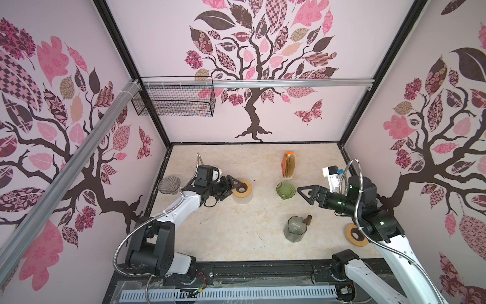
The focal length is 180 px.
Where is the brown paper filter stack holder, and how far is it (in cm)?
(288, 160), 104.5 cm
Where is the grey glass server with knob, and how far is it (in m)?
(295, 228), 0.920 m
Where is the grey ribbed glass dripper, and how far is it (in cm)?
(168, 185), 96.8 cm
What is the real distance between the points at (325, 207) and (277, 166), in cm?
53.7
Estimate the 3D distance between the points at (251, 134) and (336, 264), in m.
0.84
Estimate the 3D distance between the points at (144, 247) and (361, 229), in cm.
55.0
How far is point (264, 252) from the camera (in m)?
0.81
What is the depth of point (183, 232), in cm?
86.7
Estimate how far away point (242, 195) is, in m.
0.88
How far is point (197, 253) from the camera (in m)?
0.81
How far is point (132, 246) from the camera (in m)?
0.44
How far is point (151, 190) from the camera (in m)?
1.06
